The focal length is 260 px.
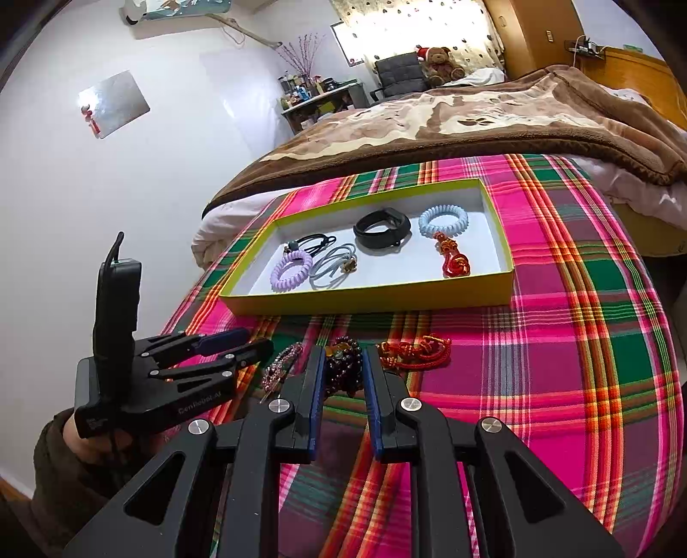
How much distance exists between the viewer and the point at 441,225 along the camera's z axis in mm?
241

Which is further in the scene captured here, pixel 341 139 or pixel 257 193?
pixel 341 139

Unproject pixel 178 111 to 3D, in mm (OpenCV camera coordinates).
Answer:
(-1068, -1161, 1192)

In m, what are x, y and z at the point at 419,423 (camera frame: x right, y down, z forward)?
(0.022, 0.038, 0.066)

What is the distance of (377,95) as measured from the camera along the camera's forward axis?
195.4cm

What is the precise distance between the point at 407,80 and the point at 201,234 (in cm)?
221.3

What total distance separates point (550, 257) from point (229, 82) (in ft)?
7.81

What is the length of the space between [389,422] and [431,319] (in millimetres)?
131

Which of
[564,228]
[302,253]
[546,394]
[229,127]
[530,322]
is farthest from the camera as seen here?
[229,127]

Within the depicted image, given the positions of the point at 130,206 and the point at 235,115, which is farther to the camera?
the point at 235,115

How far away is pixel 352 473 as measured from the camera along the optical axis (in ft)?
0.43

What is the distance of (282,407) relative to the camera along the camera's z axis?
0.07 meters

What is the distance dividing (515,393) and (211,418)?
0.24 m

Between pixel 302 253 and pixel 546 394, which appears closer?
pixel 546 394

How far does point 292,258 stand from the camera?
307mm

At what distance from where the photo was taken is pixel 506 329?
15.6 centimetres

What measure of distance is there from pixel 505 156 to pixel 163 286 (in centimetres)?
158.2

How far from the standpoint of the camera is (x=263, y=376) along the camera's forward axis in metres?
0.21

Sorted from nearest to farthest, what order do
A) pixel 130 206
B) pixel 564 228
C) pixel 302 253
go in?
pixel 564 228, pixel 302 253, pixel 130 206

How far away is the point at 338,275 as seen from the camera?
26.2cm

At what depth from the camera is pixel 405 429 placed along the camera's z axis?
69 millimetres

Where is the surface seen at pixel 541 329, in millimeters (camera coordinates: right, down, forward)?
(137, 28, 142)

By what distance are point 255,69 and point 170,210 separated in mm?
1653
